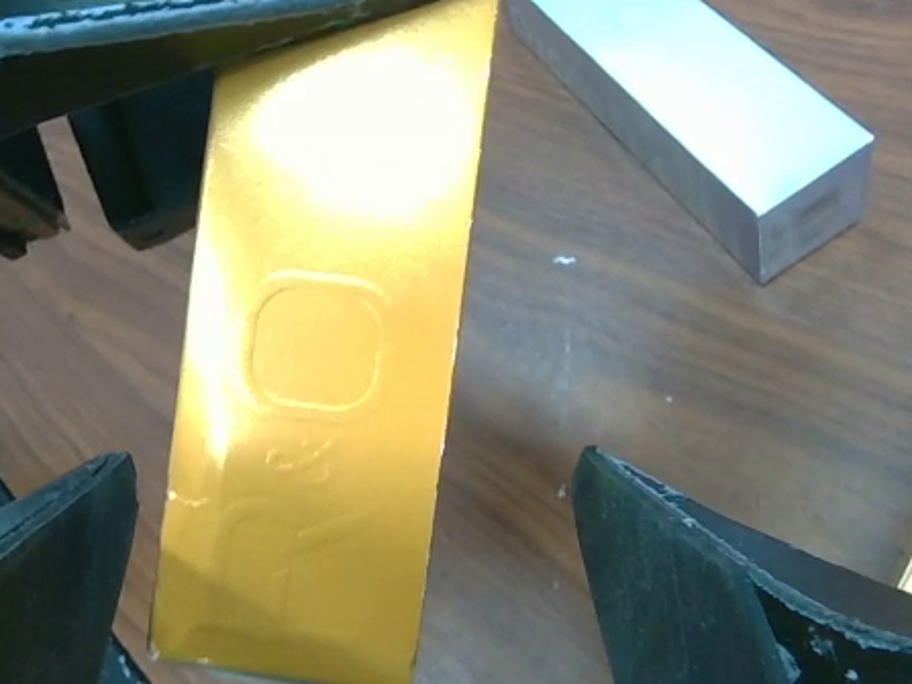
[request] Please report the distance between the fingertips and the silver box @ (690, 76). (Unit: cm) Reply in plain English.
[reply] It's 18.7 centimeters.
